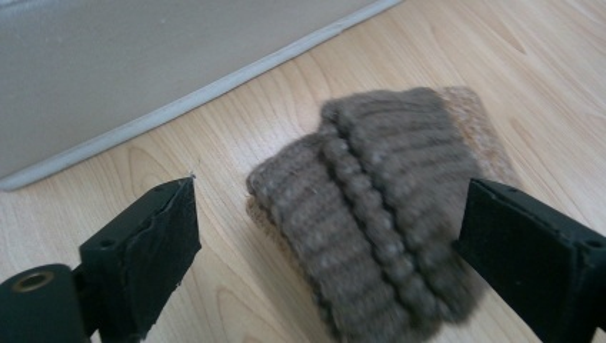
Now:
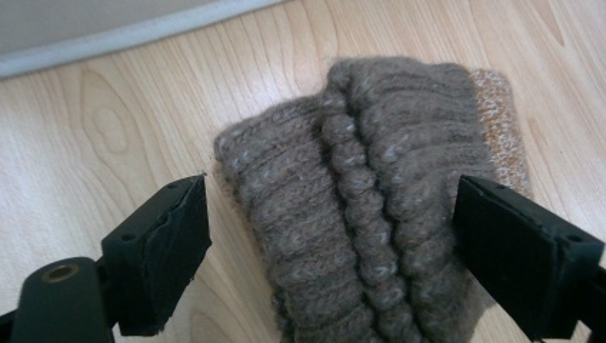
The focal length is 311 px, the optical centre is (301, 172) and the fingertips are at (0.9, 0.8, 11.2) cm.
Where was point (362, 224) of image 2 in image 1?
[368, 216]
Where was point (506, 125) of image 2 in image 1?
[479, 126]
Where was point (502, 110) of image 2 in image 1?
[472, 115]
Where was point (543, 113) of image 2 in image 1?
[522, 112]
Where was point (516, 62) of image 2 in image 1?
[486, 74]
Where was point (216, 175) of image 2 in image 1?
[249, 210]
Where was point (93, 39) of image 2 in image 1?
[135, 122]
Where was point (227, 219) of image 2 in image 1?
[264, 251]
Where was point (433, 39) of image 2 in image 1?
[410, 69]
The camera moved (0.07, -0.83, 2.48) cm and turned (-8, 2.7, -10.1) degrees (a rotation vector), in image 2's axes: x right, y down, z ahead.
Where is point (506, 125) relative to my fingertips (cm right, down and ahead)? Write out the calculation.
In image 1: (479, 126)
Lens distortion: small
Corrected for the turn = (479, 126) rotated by (8, -2.7, 10.1) degrees = (473, 114)
Disparity in x = 473 - 506 = -33 px
Pixels from centre = 473 - 301 = 172 px
Depth = (focal length * move right - pixels from centre * move ahead) / disparity = (311 * 0.07 - 172 * 2.48) / (-33) = (21.77 - 426.56) / (-33) = -404.79 / (-33) = 12.3 cm
Right of the camera = (x - centre x) * depth / focal length = (506 - 301) * 12.3 / 311 = 8.1 cm
Down from the camera = (y - centre y) * depth / focal length = (125 - 172) * 12.3 / 311 = -1.9 cm
From the fingertips = (right, down, depth) - fingertips = (8.1, -1.9, 12.3) - (0.9, 0.8, 11.2) = (7.2, -2.7, 1.1) cm
Between the fingers? no
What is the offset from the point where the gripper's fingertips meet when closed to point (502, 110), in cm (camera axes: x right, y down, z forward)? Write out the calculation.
In image 1: (472, 115)
Lens distortion: small
Corrected for the turn = (472, 115) rotated by (8, -2.7, 10.1) degrees = (469, 101)
Disparity in x = 469 - 502 = -33 px
Pixels from centre = 469 - 301 = 168 px
Depth = (focal length * move right - pixels from centre * move ahead) / disparity = (311 * 0.07 - 168 * 2.48) / (-33) = (21.77 - 416.64) / (-33) = -394.87 / (-33) = 12.0 cm
Right of the camera = (x - centre x) * depth / focal length = (502 - 301) * 12.0 / 311 = 7.8 cm
Down from the camera = (y - centre y) * depth / focal length = (110 - 172) * 12.0 / 311 = -2.4 cm
From the fingertips = (right, down, depth) - fingertips = (7.8, -2.4, 12.0) - (0.9, 0.8, 11.2) = (6.9, -3.2, 0.8) cm
Between the fingers? no
